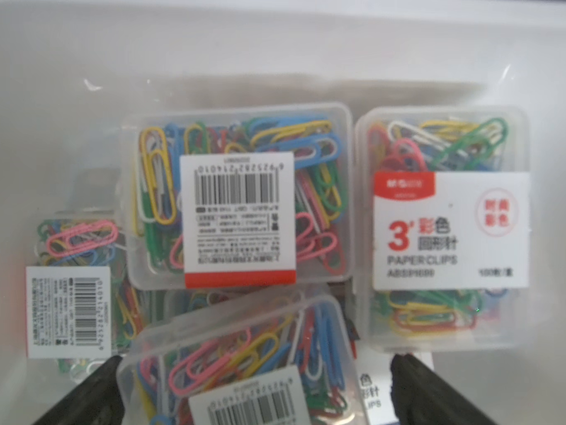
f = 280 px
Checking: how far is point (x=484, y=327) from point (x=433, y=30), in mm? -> 86 millimetres
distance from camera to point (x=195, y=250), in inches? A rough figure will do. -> 3 inches
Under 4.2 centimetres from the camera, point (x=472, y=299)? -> no
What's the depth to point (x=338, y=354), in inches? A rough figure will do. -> 3 inches
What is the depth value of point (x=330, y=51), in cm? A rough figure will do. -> 8 centimetres
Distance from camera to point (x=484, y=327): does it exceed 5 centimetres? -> yes
